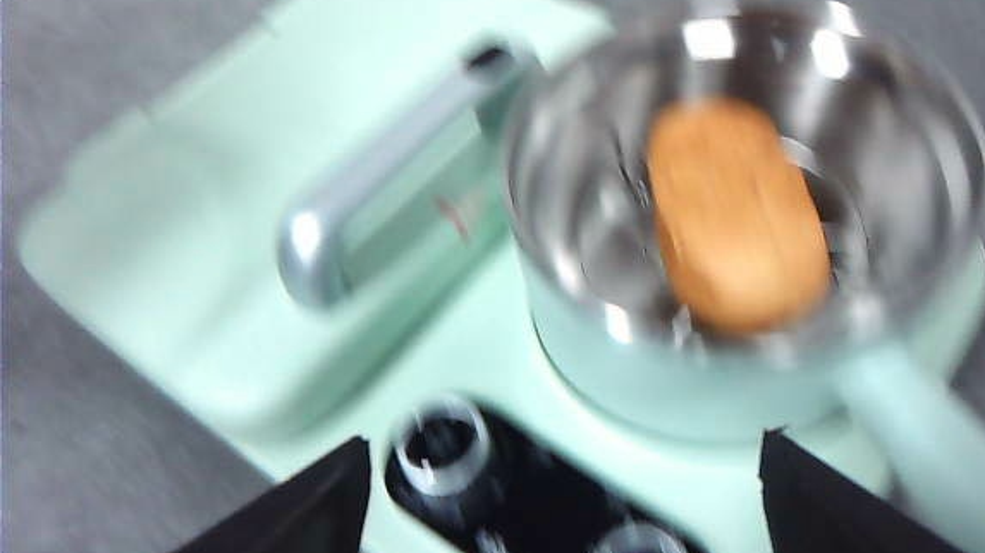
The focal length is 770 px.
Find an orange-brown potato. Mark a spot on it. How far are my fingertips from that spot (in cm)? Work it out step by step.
Where the fingertips would meet: at (570, 460), depth ≈ 12.3 cm
Orange-brown potato: at (740, 224), depth ≈ 24.3 cm
Ahead = object depth − fingertip depth = 24.3 − 12.3 = 12.0 cm
Right of the fingertips ≈ 5.4 cm
Down from the fingertips ≈ -4.5 cm
Distance = √(ahead² + right² + down²) = √(12.0² + 5.4² + (-4.5)²) = 13.9 cm
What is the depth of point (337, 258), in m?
0.284
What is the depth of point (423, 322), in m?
0.325
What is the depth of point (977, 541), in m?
0.208
